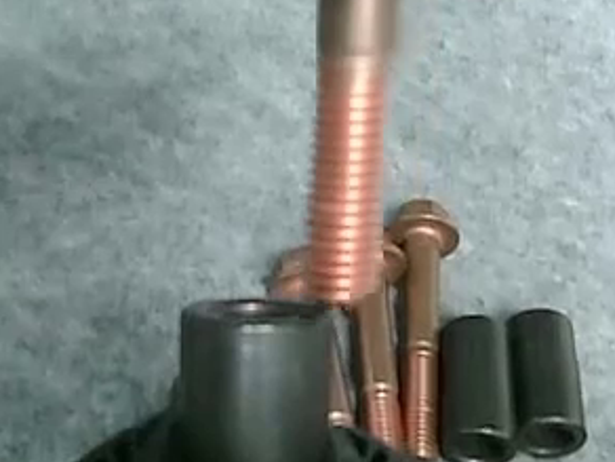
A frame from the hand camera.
Of point (x=89, y=406) and the black sleeve located at (x=245, y=429), the camera is farther from point (x=89, y=406).
Between point (x=491, y=20) and point (x=287, y=123), the nearer to the camera turns out to be point (x=287, y=123).
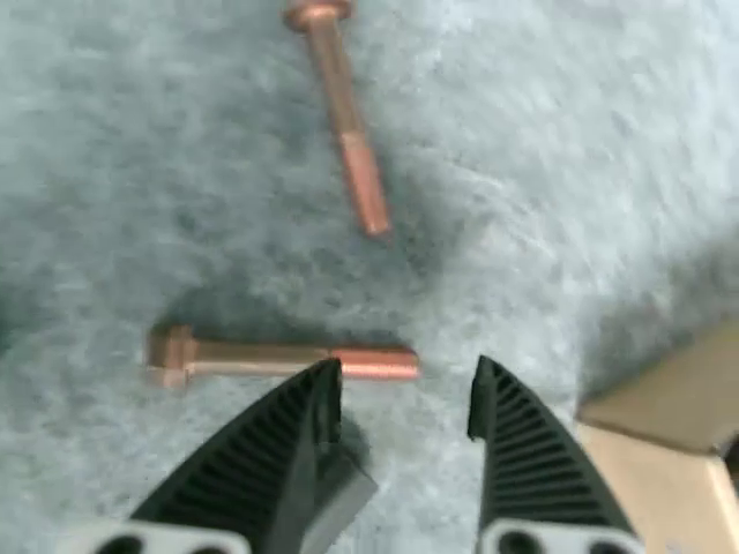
Of point (x=358, y=60) and point (x=658, y=184), the camera is farther from point (x=658, y=184).
Between the box located at (x=671, y=427) and point (x=550, y=54), the nearer to the camera turns out to be the box located at (x=671, y=427).
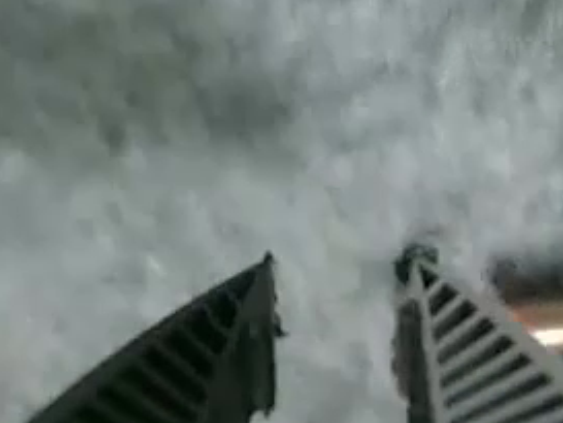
Of point (x=508, y=409) and point (x=537, y=89), the camera is farther from point (x=537, y=89).
Between point (x=524, y=399) and point (x=403, y=147), the nearer to the camera turns out to be point (x=524, y=399).
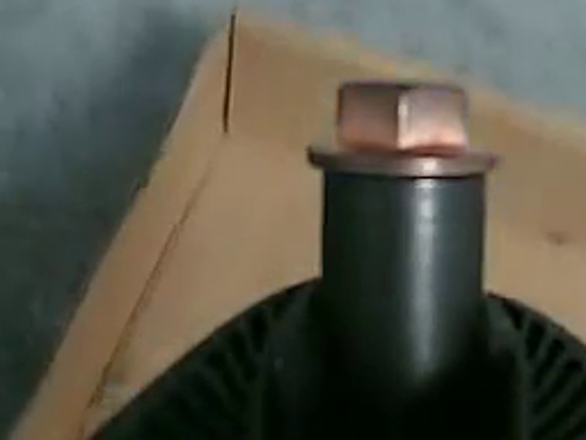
Of point (x=545, y=246) and the copper bolt located at (x=399, y=122), the camera is farther from point (x=545, y=246).
Between the black sleeve located at (x=399, y=287) and point (x=296, y=46), the nearer to the camera turns out to be the black sleeve located at (x=399, y=287).
